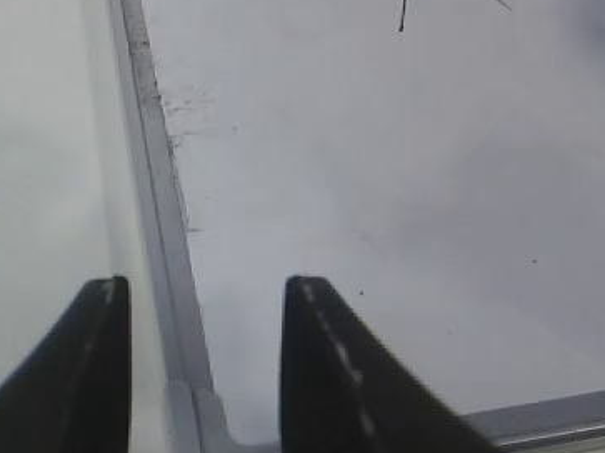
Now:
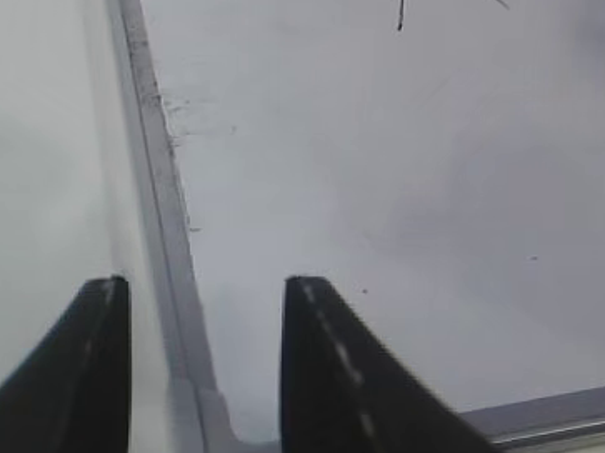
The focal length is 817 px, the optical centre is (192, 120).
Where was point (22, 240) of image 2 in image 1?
[21, 240]
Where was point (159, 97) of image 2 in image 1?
[159, 97]
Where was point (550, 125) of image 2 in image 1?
[552, 127]
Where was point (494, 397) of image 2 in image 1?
[492, 400]
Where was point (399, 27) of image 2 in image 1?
[400, 29]
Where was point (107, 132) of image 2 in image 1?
[107, 132]
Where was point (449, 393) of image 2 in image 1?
[450, 395]
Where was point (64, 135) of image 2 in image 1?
[63, 135]
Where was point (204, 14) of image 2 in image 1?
[205, 14]
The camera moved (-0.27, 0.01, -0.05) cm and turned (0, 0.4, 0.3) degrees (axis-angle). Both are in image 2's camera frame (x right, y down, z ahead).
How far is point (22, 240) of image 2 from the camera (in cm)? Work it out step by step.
Match in image 1: (21, 240)
Lens distortion: small
With the camera's turn undone = (21, 240) rotated by (0, -0.4, -0.3) degrees = (16, 241)
Disparity in x = 16 - 22 = -6 px, too small to triangulate
Estimated depth ~ 35.6 cm
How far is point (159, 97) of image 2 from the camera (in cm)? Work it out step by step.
Match in image 1: (159, 97)
Lens distortion: small
With the camera's turn undone = (159, 97) rotated by (0, -0.4, -0.3) degrees = (153, 97)
Disparity in x = 153 - 159 = -6 px, too small to triangulate
Estimated depth ~ 40.5 cm
